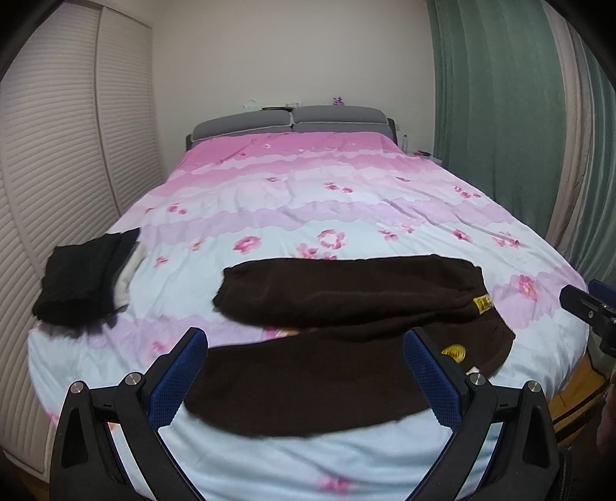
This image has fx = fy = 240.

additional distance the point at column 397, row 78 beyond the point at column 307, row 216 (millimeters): 1100
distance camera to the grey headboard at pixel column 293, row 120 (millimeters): 1822
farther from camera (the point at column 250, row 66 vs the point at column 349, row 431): point at column 250, row 66
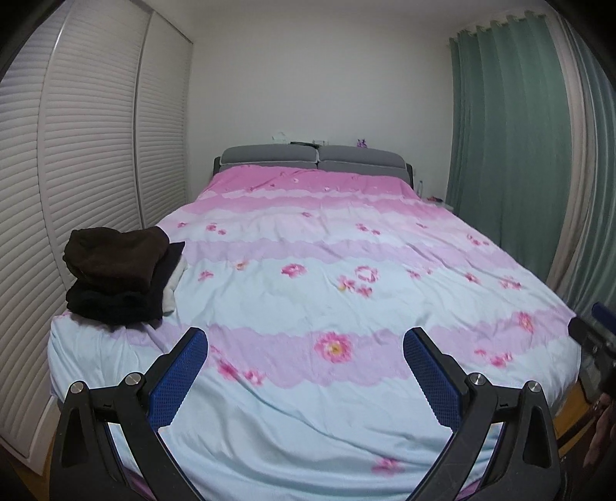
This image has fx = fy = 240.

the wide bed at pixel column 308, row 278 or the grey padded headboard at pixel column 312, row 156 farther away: grey padded headboard
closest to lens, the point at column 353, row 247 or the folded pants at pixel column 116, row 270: folded pants at pixel column 116, row 270
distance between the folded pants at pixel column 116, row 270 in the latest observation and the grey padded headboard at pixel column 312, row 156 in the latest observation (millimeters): 1990
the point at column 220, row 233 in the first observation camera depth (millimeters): 624
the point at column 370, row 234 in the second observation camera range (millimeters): 843
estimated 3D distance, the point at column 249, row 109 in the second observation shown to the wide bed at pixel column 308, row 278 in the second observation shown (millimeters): 2219
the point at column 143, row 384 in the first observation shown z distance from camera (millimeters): 61
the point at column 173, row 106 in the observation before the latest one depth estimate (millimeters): 1742
